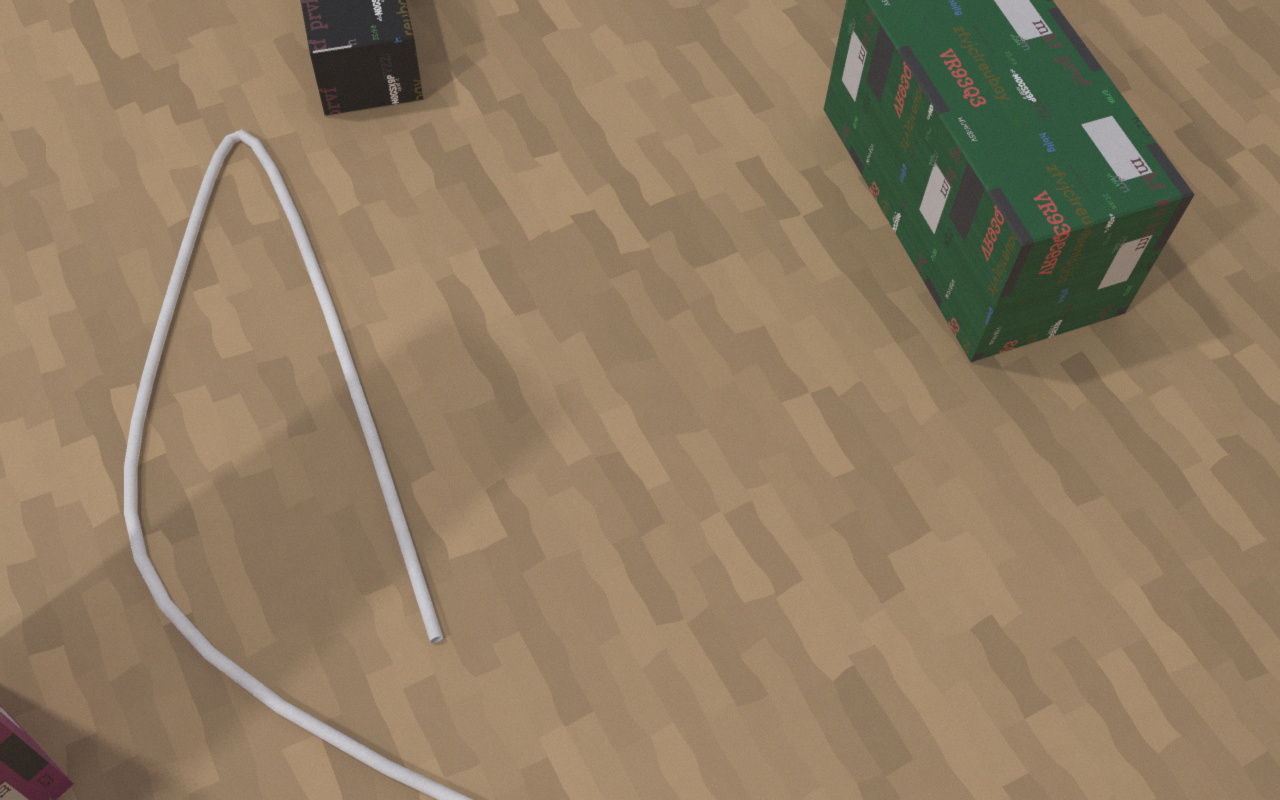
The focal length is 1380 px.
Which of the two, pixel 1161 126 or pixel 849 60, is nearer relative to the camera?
pixel 849 60

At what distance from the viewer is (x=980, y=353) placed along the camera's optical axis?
52.6 centimetres

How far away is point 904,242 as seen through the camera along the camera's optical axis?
55.5cm

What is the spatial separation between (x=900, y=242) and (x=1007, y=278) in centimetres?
8.3

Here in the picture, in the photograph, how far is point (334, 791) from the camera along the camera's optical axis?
0.44 meters

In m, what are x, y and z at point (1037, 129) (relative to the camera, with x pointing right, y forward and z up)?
(0.142, 0.493, 0.097)

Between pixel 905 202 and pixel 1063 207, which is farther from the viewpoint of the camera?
pixel 905 202

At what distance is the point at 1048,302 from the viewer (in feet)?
1.67

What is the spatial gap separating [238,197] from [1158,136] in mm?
390

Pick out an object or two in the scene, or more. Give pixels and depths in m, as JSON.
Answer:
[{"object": "box", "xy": [1002, 163], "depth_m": 0.484}]

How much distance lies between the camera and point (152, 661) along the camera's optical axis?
45.9cm

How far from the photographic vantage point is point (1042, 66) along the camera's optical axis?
1.669 ft

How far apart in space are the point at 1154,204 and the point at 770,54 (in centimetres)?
19.9

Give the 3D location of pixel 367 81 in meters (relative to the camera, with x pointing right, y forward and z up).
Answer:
(-0.113, 0.573, 0.133)

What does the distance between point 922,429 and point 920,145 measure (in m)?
0.11

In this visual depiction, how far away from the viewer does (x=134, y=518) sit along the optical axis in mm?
481

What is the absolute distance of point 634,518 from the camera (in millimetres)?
492

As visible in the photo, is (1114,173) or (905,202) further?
(905,202)
